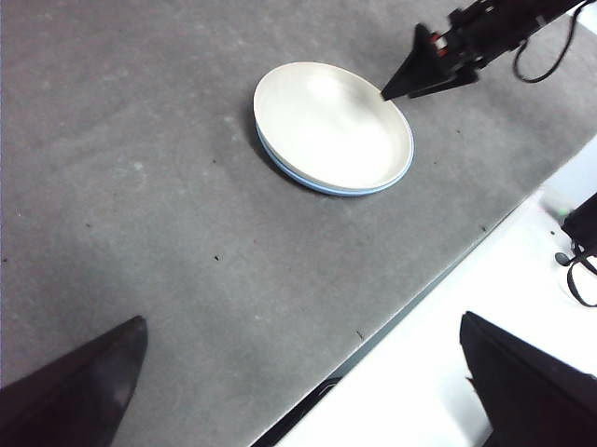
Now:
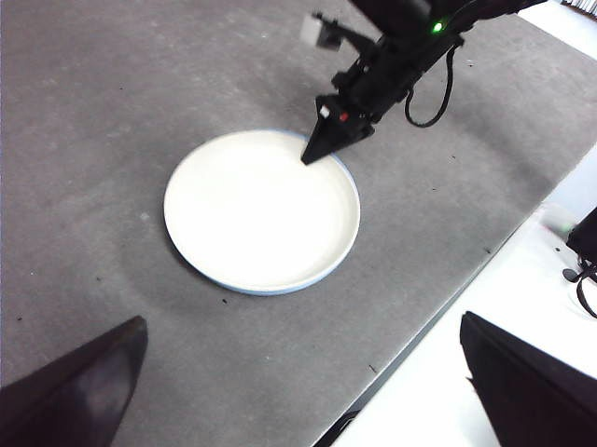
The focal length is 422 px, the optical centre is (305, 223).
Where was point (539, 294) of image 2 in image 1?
[530, 275]
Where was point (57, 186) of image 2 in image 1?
[48, 127]
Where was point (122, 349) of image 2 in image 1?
on the gripper
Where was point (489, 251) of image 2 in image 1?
[484, 229]
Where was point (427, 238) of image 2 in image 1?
[425, 212]
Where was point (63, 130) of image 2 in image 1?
[57, 69]
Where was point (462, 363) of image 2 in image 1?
[448, 336]
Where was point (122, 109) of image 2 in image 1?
[120, 52]
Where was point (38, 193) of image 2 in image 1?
[29, 132]
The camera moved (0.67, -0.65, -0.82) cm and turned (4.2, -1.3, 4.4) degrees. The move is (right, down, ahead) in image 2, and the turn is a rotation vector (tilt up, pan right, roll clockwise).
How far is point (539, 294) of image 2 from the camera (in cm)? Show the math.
Same point in image 1: (530, 275)
Lens distortion: small
Corrected for the turn = (530, 275) rotated by (-4.2, 1.3, -4.4) degrees = (549, 289)
Disparity in x = 549 − 539 = 10 px
Pixels from centre = 549 − 305 = 244 px
Depth = (focal length × move right − pixels from centre × move ahead) ÷ disparity = (422 × 0.67 − 244 × (-0.82)) ÷ 10 = (282.74 − (-200.08)) ÷ 10 = 482.82 ÷ 10 = 48.3 cm
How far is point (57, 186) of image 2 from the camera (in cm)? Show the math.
Same point in image 1: (48, 127)
Lens distortion: small
Corrected for the turn = (48, 127) rotated by (-4.2, 1.3, -4.4) degrees = (59, 179)
Disparity in y = 179 − 186 = -7 px, too small to triangulate
Depth ≈ 47.4 cm
